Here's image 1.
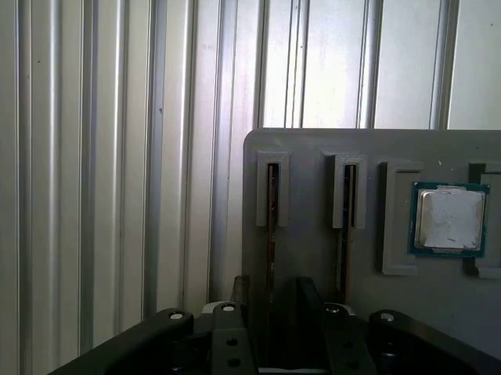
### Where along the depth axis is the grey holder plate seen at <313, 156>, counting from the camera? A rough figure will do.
From where the picture was taken, the grey holder plate seen at <313, 156> is about 6 inches away.

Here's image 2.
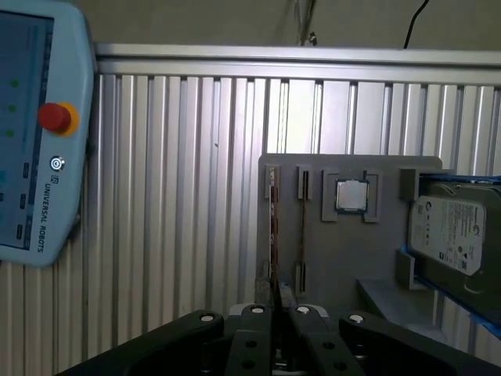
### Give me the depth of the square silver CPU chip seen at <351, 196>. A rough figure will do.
The depth of the square silver CPU chip seen at <351, 196> is 13 inches.

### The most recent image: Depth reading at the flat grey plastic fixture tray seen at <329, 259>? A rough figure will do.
The flat grey plastic fixture tray seen at <329, 259> sits 14 inches from the camera.

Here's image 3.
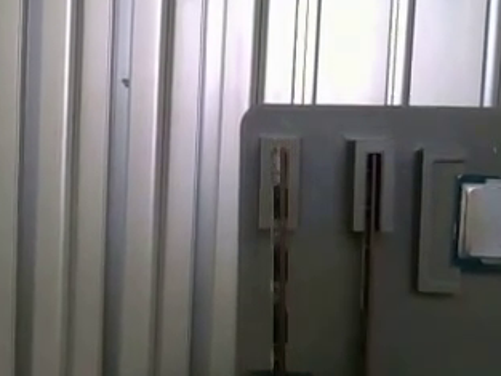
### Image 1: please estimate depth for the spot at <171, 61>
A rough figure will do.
The camera is separated from the spot at <171, 61> by 7 inches.

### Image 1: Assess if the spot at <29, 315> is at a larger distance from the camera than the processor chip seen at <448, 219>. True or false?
True.

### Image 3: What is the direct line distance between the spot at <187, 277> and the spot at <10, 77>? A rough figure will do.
The estimated distance from the spot at <10, 77> to the spot at <187, 277> is 5 inches.

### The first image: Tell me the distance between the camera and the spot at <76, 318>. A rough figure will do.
In camera coordinates, the spot at <76, 318> has a depth of 7 inches.

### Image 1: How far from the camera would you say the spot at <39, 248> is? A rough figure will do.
From where the picture was taken, the spot at <39, 248> is about 7 inches away.

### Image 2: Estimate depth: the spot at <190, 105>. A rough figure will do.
The camera sees the spot at <190, 105> at a depth of 14 inches.

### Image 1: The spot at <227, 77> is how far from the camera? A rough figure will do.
The spot at <227, 77> appears at a camera distance of 7 inches.

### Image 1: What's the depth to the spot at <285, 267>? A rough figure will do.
Looking through the camera, the spot at <285, 267> is about 7 inches away.

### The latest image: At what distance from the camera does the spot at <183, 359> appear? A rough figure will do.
Relative to the camera, the spot at <183, 359> sits at a depth of 11 inches.

